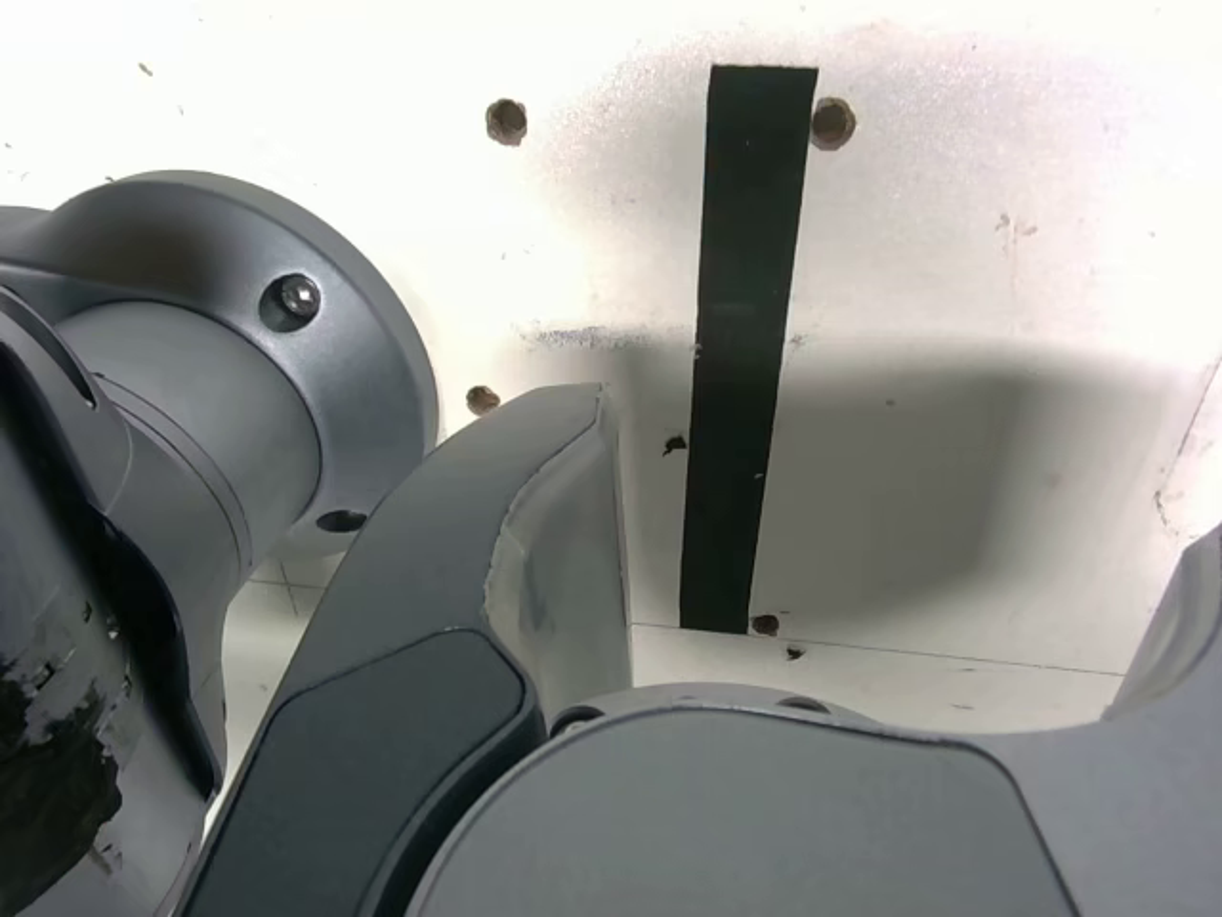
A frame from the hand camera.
> If I'm facing the camera, should I look to my right or left of the strip located at (747, 344) to find the base housing located at (209, 402)?
right
> If this photo were turned upside down, would the strip located at (747, 344) show up to the left or right of the base housing located at (209, 402)?
left
